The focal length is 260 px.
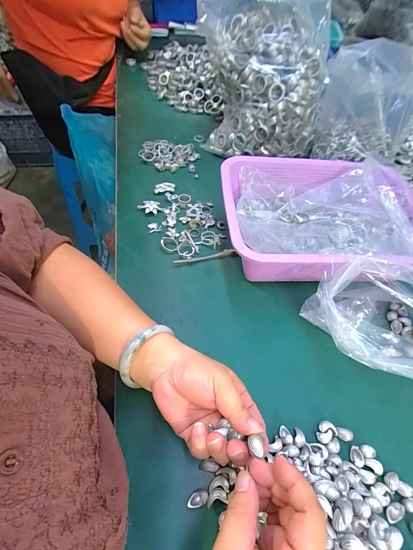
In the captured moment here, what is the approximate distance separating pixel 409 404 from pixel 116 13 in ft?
3.45

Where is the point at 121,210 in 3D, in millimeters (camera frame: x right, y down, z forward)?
(-140, -94, 471)

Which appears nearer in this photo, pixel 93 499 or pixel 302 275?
pixel 93 499

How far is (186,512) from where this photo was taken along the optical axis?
0.21m

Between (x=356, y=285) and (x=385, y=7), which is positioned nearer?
(x=356, y=285)

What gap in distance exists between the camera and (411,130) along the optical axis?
0.76m

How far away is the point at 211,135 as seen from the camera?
0.62m

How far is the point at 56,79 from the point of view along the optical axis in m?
0.79

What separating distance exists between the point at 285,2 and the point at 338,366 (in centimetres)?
57.8

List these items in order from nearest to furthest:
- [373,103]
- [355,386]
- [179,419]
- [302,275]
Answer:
[179,419] < [355,386] < [302,275] < [373,103]

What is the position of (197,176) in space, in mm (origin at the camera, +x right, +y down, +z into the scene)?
(-15, -174, 555)

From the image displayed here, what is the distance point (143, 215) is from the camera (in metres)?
0.47

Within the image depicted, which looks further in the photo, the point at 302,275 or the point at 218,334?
the point at 302,275

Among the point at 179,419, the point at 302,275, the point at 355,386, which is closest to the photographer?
the point at 179,419

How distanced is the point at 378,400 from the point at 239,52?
0.59m

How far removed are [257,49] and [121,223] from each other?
372mm

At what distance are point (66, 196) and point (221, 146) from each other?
80.9cm

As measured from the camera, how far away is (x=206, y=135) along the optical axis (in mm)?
652

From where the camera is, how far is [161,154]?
58.4cm

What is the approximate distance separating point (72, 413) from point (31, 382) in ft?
0.12

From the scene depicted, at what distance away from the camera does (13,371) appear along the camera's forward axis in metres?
0.15

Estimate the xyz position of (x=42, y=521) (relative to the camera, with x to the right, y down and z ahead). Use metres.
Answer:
(-0.089, 0.135, 0.123)

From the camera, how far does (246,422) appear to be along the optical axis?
19.5 cm
